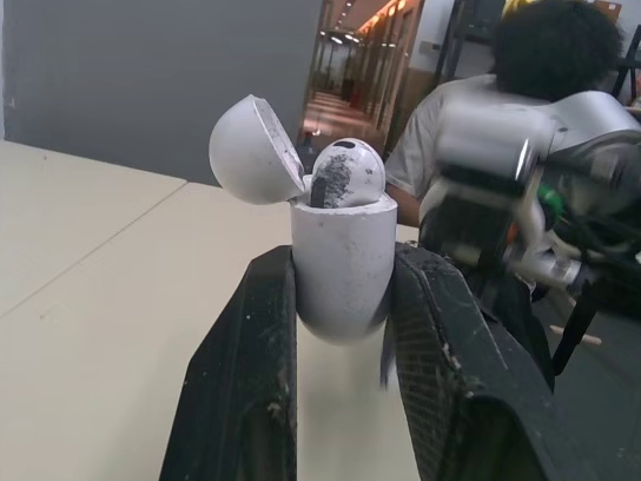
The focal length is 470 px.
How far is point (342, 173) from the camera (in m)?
0.083
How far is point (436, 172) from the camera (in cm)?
22.4
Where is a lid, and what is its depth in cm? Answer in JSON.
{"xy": [255, 163], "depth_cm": 8.1}
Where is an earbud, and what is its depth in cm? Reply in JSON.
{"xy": [349, 169], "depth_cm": 8.3}
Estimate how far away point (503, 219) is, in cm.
21.6
